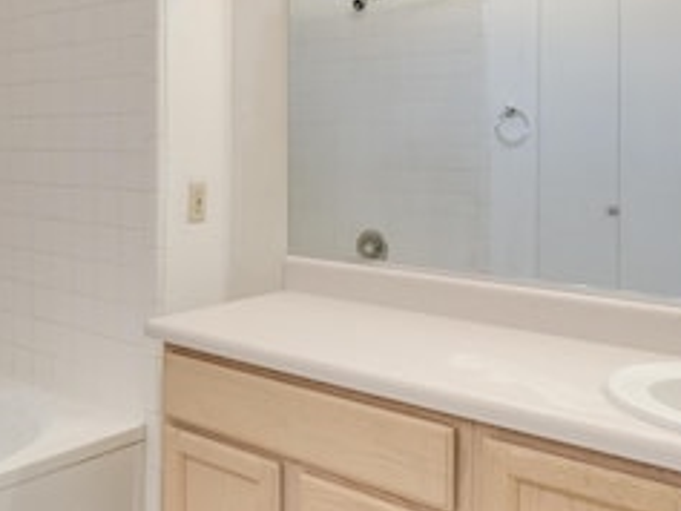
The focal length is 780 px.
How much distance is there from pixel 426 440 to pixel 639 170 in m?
0.72

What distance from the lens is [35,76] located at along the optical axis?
227cm

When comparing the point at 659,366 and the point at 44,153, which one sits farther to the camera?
the point at 44,153

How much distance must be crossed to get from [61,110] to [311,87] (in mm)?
768

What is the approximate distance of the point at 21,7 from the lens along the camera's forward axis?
2283mm

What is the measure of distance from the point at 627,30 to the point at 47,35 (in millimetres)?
1570

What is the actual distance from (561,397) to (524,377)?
0.11m

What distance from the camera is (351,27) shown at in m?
2.00

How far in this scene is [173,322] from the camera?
1737 mm

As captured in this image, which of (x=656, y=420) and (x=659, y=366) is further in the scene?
(x=659, y=366)

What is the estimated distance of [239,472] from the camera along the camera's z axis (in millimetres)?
1637

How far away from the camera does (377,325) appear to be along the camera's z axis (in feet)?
5.90

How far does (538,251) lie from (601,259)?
0.41 feet

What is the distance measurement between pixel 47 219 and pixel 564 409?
1616mm

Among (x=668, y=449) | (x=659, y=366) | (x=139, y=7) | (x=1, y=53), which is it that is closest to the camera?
(x=668, y=449)

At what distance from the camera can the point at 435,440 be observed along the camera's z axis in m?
1.38

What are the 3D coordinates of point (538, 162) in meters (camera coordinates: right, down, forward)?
(0.40, -0.21, 1.80)

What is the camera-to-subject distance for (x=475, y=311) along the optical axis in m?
1.87

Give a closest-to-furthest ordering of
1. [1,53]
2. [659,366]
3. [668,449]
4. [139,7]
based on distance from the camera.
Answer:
[668,449] → [659,366] → [139,7] → [1,53]

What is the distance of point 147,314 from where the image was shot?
2080 millimetres

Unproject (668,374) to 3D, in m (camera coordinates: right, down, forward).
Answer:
(0.52, 0.18, 1.48)

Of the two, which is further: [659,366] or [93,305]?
[93,305]

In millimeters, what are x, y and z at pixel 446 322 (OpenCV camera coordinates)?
(210, 139, 1855)
